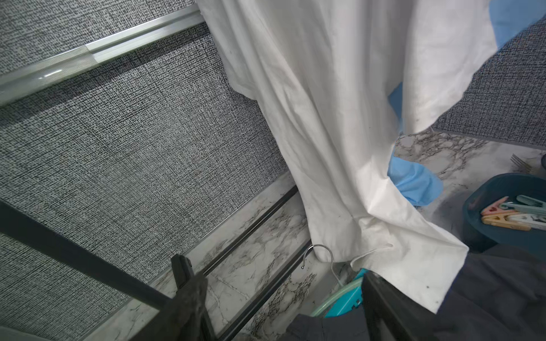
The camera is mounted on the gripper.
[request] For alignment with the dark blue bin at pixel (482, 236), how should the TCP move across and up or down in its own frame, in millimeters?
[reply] right by 332 millimetres, down by 137 millimetres
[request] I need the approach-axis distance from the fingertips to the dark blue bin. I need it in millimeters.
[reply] approx. 171 millimetres
